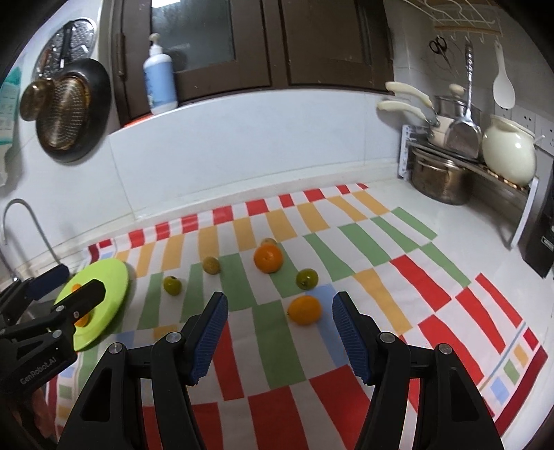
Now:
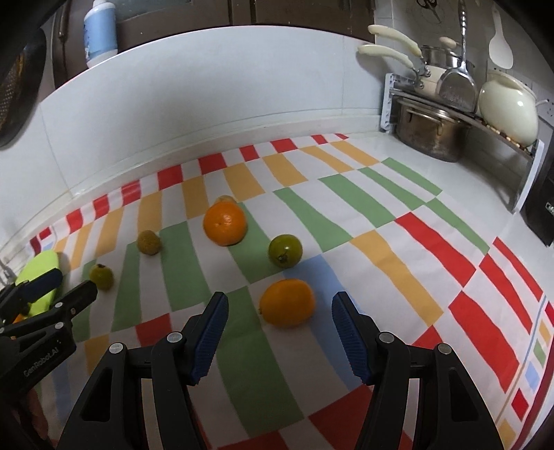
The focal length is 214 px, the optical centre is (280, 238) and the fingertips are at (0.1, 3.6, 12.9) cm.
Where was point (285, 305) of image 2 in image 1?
[302, 309]
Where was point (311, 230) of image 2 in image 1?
[326, 266]
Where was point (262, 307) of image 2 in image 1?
[289, 311]
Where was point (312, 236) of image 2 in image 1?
[326, 270]
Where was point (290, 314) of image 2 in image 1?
[305, 316]
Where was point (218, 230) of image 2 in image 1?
[264, 262]
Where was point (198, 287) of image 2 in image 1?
[247, 298]
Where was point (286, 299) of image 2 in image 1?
[304, 306]
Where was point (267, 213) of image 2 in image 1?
[297, 252]
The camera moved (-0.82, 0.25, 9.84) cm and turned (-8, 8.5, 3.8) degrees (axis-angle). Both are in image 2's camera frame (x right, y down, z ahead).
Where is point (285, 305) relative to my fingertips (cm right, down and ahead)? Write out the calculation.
In image 1: (302, 309)
Lens distortion: too large to triangulate
Estimated depth ~ 13.0 cm
Right of the camera = (x - centre x) * depth / focal length = (285 - 280) * 13.0 / 214 = 0.3 cm
Down from the camera = (y - centre y) * depth / focal length = (305 - 238) * 13.0 / 214 = 4.1 cm
Offset = (right, down, depth) - fingertips = (0.3, 4.1, 13.0) - (0.1, 3.6, 12.9) = (0.2, 0.5, 0.1) cm
Between the fingers? yes
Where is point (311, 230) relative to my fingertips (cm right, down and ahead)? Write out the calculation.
In image 1: (326, 266)
Lens distortion: too large to triangulate
Estimated depth ~ 21.2 cm
Right of the camera = (x - centre x) * depth / focal length = (311 - 280) * 21.2 / 214 = 3.1 cm
Down from the camera = (y - centre y) * depth / focal length = (230 - 238) * 21.2 / 214 = -0.8 cm
Offset = (right, down, depth) - fingertips = (3.1, -0.8, 21.2) - (0.1, 3.6, 12.9) = (3.0, -4.4, 8.3) cm
Between the fingers? no
